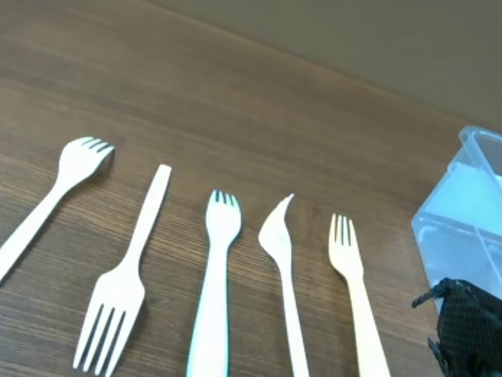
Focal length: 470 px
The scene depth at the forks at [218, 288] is 29.5 cm.
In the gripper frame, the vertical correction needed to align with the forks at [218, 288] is 14.3 cm down.
